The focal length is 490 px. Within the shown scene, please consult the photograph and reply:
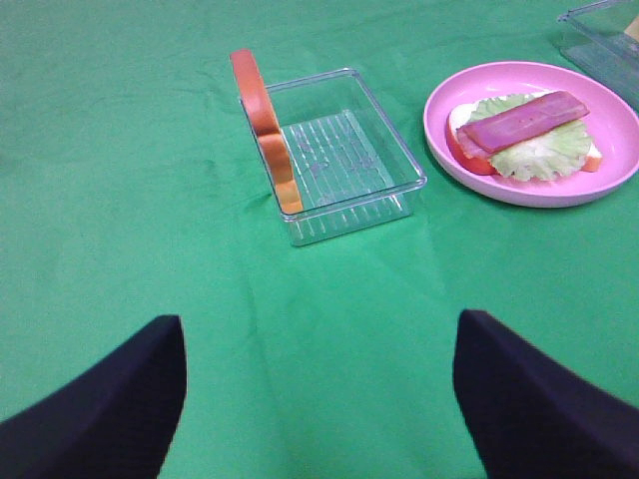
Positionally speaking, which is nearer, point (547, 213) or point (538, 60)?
point (547, 213)

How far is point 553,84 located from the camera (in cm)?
55.4

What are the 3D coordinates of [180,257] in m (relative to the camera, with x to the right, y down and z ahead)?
(-0.124, 0.036, 0.446)

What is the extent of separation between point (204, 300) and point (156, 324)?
31.5cm

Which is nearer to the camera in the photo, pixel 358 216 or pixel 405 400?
pixel 405 400

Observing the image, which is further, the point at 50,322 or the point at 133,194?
the point at 133,194

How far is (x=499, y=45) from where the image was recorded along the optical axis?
647 millimetres

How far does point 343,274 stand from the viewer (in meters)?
0.42

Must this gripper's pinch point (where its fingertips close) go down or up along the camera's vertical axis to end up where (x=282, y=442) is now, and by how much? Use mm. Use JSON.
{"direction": "down", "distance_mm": 122}

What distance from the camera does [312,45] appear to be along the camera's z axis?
26.41 inches

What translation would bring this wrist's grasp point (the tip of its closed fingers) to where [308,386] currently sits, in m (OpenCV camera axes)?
(-0.007, 0.093, 0.242)

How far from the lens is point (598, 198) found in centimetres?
44.5

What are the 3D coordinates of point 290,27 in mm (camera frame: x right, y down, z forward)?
(-39, -271, 704)

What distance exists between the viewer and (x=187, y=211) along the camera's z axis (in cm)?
48.2

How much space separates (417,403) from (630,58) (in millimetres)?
447

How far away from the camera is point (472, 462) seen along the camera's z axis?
325 mm

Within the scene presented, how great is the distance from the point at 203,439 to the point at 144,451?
0.27 meters

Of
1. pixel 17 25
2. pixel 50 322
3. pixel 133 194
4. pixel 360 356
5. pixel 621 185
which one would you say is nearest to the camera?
pixel 360 356

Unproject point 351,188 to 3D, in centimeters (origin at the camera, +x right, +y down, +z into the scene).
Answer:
(3.4, -3.0, 49.1)

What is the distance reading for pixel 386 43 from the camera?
2.178 ft

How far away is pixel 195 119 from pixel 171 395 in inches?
19.89

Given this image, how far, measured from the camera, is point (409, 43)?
0.66 m

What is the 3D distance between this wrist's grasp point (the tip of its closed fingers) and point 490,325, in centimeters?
4.1

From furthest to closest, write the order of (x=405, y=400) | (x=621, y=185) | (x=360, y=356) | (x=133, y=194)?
(x=133, y=194) → (x=621, y=185) → (x=360, y=356) → (x=405, y=400)

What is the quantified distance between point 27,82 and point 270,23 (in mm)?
332

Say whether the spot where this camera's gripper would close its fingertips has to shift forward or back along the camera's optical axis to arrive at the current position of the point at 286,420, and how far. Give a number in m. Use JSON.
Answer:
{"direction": "forward", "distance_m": 0.227}
